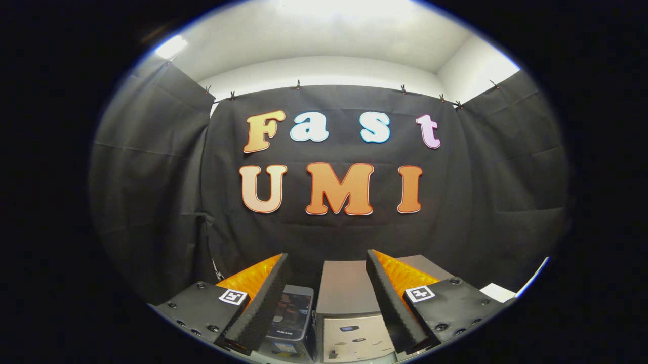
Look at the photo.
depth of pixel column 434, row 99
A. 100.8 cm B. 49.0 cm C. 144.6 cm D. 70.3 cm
A
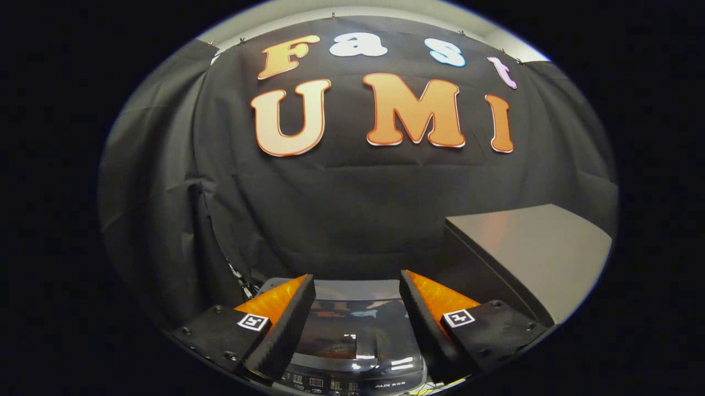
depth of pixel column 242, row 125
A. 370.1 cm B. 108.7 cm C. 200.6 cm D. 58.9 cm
D
